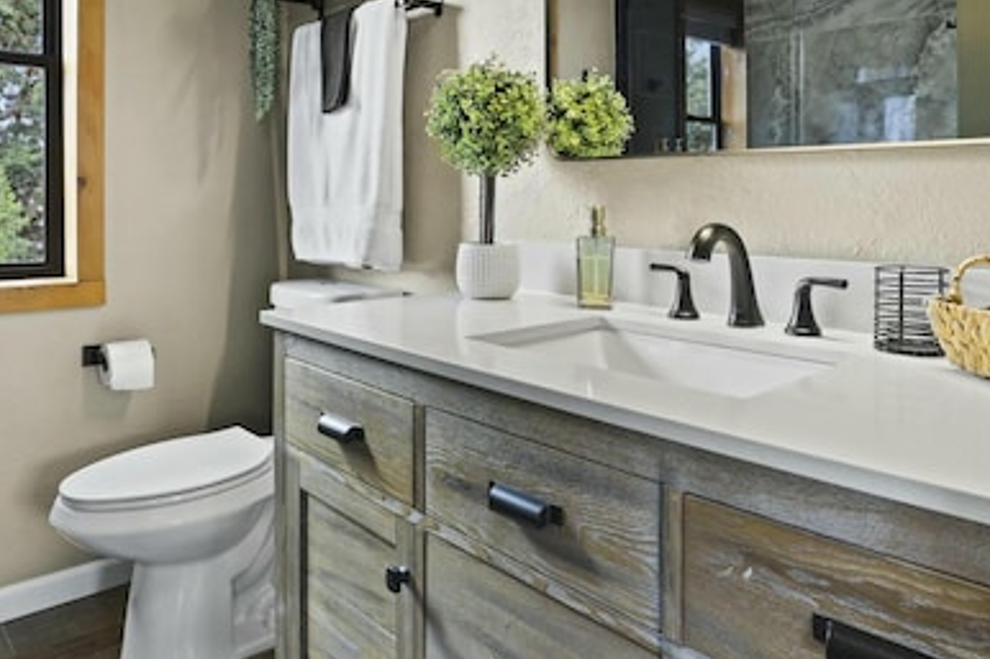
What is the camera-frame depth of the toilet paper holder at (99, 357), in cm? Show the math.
Opposite edges: (80, 355), (156, 355)
Real size across the line of sight ≈ 21.6 cm
Size in pixels = 156 - 80 = 76 px
Focal length ≈ 800 px
Distance = focal length × real size / size in pixels = 800 × 21.6 / 76 = 227.4 cm
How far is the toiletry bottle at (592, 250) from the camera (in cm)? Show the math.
Opposite edges: (595, 205), (595, 309)
Real size across the line of sight ≈ 19.8 cm
Size in pixels = 309 - 205 = 104 px
Distance = focal length × real size / size in pixels = 800 × 19.8 / 104 = 152.3 cm
